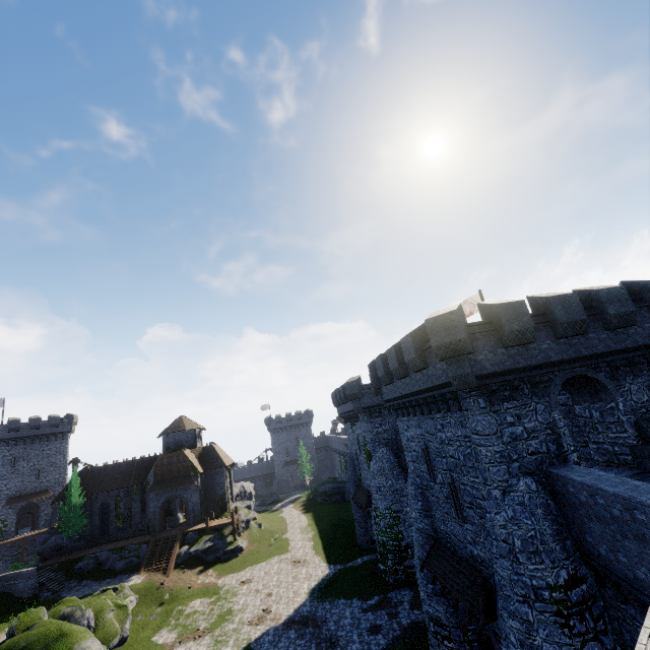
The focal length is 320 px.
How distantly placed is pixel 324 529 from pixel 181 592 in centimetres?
1799

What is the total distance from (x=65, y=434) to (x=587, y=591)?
71.7 metres

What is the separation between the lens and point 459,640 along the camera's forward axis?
54.7 ft

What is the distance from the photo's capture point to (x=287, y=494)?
233 ft

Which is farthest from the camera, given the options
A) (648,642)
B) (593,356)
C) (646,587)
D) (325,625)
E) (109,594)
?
(109,594)

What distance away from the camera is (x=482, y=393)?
43.4ft

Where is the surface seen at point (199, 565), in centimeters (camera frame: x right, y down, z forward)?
(-1356, 2596, 3512)

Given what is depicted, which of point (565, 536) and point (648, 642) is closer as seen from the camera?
point (648, 642)

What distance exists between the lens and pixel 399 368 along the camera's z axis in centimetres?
1767

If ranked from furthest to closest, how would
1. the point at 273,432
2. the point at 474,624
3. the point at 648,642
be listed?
the point at 273,432 > the point at 474,624 > the point at 648,642

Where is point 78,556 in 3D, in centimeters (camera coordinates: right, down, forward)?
(-2771, 2599, 3656)

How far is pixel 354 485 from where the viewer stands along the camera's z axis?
37438mm

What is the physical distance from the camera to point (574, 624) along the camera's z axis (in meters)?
10.3

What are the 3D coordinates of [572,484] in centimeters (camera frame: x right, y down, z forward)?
(835, 540, 1097)

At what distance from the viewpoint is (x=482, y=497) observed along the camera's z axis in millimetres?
13242

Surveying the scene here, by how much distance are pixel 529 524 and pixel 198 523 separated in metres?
41.6

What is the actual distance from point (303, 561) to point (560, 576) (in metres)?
30.0

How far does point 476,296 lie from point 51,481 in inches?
2735

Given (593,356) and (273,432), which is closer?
(593,356)

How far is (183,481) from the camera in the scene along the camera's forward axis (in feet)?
137

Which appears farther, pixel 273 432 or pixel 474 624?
pixel 273 432

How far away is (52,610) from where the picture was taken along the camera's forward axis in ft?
86.2

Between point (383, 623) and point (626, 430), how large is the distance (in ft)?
66.0
